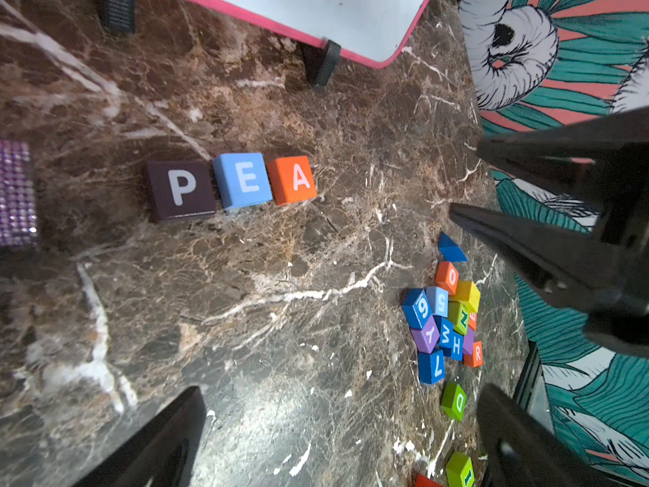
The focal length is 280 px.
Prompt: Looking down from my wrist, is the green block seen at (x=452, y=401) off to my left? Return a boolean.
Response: false

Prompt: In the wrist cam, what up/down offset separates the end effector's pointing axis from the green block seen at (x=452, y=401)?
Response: 21.6 centimeters down

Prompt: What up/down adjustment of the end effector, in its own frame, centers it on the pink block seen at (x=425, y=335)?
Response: 13.0 centimeters down

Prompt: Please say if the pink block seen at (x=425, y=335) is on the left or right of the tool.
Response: right

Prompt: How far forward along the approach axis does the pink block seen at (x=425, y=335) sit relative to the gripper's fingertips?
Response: 16.0 centimeters

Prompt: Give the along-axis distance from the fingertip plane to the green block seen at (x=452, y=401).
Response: 15.0 centimeters

